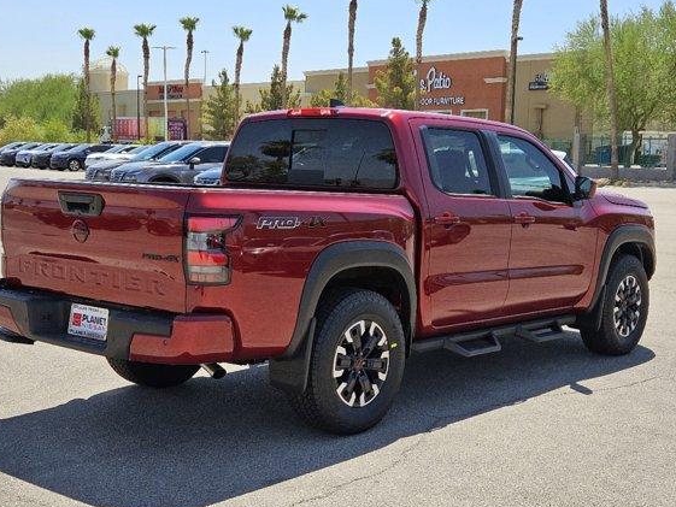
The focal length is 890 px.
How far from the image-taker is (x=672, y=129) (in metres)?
56.1

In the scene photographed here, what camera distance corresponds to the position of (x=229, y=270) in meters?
4.51

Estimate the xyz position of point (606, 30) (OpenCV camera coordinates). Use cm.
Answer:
(1318, -1093, 4407)

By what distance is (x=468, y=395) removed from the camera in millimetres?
6229

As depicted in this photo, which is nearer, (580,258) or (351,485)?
(351,485)

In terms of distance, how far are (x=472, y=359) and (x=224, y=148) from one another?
16.4m

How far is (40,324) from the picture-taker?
503 cm

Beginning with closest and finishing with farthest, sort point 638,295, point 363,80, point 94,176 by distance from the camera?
point 638,295
point 94,176
point 363,80

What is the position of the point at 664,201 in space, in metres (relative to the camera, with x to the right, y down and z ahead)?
(11.01, -1.75, 30.26)

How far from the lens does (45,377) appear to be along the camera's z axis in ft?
21.0

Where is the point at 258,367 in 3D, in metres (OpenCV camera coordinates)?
(-0.62, 0.89, 6.93)

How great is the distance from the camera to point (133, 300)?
4695 millimetres

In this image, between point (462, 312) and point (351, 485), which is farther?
point (462, 312)

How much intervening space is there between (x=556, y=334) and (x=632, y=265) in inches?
51.8

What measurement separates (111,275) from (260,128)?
203 cm

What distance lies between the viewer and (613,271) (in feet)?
24.5

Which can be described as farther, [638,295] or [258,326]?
[638,295]

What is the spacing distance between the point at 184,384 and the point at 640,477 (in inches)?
124

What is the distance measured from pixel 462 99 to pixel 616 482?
65669mm

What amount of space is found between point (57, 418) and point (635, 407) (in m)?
3.74

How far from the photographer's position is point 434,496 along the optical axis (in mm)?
4336

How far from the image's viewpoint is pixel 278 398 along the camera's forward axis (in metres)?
6.06

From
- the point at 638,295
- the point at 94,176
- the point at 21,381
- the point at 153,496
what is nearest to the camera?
the point at 153,496
